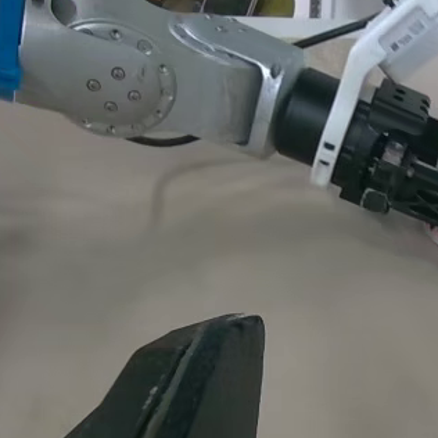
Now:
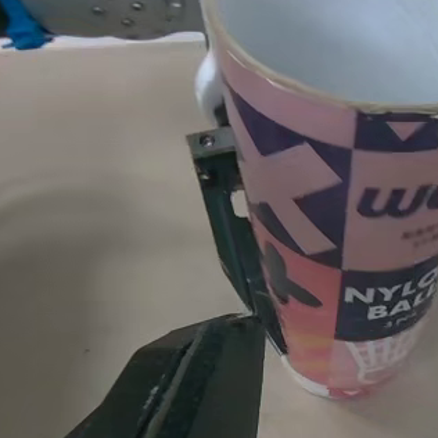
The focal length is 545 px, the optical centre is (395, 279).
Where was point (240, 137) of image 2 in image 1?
moved
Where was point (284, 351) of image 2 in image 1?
hidden
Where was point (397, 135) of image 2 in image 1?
moved
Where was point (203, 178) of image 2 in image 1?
moved
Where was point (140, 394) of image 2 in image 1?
on the gripper
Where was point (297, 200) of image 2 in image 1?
moved
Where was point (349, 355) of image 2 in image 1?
hidden
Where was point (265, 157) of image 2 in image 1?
moved
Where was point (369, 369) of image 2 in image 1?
hidden
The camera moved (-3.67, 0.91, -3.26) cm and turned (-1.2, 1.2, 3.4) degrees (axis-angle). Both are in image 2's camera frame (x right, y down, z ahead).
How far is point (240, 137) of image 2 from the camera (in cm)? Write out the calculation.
Same point in image 1: it moved, so can't triangulate
Estimated depth ≈ 12.3 cm
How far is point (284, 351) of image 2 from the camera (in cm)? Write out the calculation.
Same point in image 1: hidden, so can't triangulate
Estimated depth ≈ 20.6 cm
